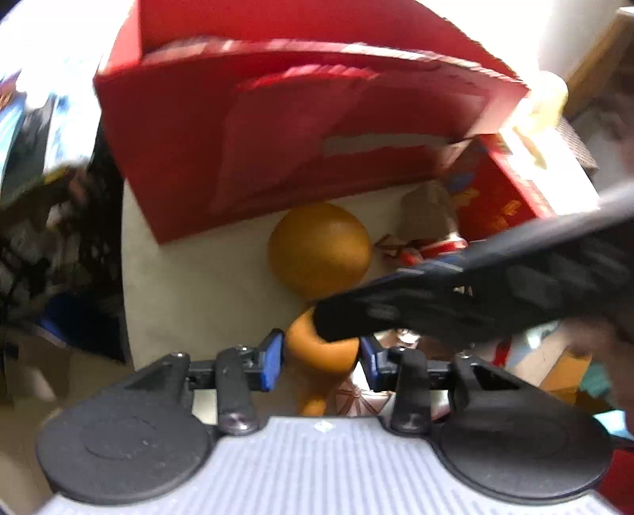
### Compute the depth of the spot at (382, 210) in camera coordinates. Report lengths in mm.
238 millimetres, roughly.

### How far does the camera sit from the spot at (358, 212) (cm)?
Close to 23.1 centimetres.

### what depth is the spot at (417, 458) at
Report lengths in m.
It's about 0.047 metres away.

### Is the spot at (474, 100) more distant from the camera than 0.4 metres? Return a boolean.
False

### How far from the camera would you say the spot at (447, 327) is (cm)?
It's about 7.6 centimetres away.

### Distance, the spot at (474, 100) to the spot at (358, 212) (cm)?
My estimate is 12.6 centimetres.

